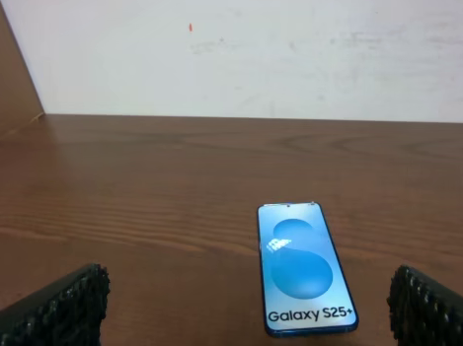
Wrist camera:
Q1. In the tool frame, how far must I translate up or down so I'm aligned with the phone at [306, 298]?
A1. 14.5 centimeters down.

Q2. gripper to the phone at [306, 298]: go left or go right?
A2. Right.

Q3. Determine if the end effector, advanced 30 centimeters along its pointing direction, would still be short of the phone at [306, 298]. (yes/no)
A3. No.

